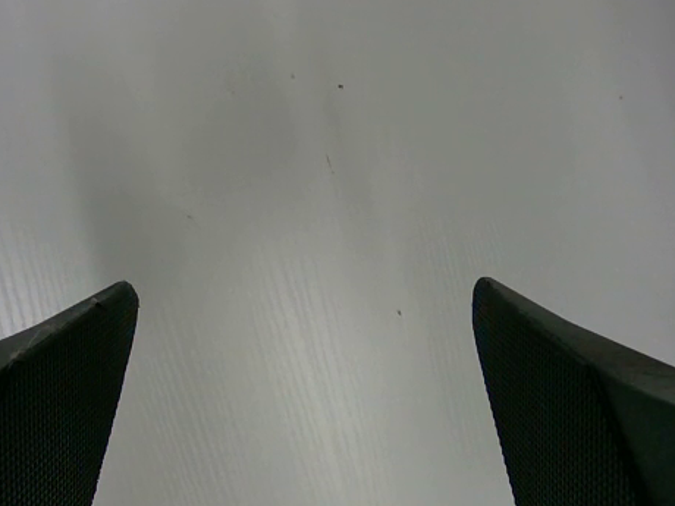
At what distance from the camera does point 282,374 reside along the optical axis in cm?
32.3

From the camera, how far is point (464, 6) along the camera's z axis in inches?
14.23

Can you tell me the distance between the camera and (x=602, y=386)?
0.086 meters

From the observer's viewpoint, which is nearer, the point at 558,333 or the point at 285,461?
the point at 558,333

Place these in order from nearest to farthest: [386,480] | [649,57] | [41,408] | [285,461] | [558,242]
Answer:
[41,408], [285,461], [386,480], [558,242], [649,57]

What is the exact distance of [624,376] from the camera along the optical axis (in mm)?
88

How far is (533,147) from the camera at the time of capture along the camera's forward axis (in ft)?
1.257

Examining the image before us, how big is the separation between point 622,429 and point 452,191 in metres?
0.288

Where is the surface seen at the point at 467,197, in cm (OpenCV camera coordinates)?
(8.1, -3.5, 36.5)

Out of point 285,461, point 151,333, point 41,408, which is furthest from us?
point 285,461

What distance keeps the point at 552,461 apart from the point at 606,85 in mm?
370

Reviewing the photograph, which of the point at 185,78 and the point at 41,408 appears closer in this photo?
the point at 41,408

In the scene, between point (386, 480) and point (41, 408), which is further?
point (386, 480)

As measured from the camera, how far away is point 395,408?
1.147ft

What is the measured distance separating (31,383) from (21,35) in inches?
9.55

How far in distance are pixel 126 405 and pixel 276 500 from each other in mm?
100

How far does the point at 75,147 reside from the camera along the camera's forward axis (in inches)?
10.98

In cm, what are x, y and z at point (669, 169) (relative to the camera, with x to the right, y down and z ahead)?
(24.3, -6.2, 42.9)

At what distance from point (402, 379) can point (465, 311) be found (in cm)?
5.9

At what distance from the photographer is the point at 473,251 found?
36.7 centimetres

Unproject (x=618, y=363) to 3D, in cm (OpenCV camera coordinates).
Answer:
(4.4, 1.7, 9.3)

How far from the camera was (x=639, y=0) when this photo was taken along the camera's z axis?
1.366ft

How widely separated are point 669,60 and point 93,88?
1.319 feet
